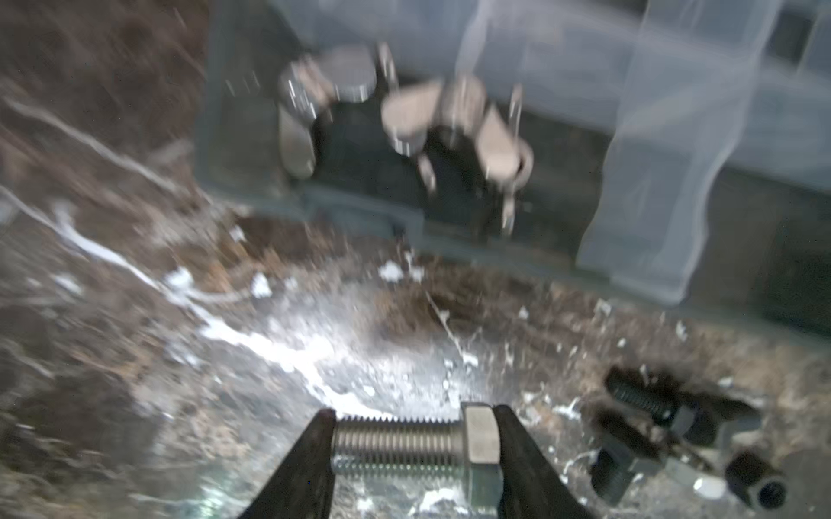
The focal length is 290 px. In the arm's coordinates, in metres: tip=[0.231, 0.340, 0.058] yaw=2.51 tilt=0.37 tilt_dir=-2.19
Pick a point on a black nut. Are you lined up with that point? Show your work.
Black nut: at (757, 483)
Where the gripper would land: (415, 424)
Error right in the picture ≈ 0.167 m
Error up in the picture ≈ -0.055 m
Picture right, in the arm's axes = (cos(yaw), sin(yaw)) = (cos(2.51), sin(2.51)) = (-0.807, 0.590)
Picture up, in the arm's axes = (-sin(yaw), cos(yaw)) = (-0.590, -0.807)
Move = error right · picture right + error up · picture up = 0.167 · (-0.807, 0.590) + (-0.055) · (-0.590, -0.807) = (-0.102, 0.143) m
New position = tip + move = (0.231, 0.340) + (-0.102, 0.143) = (0.129, 0.483) m
Length of the move = √((-0.102)² + 0.143²) = 0.176 m
Lined up (within 0.02 m)? 0.176 ≥ 0.02, so no
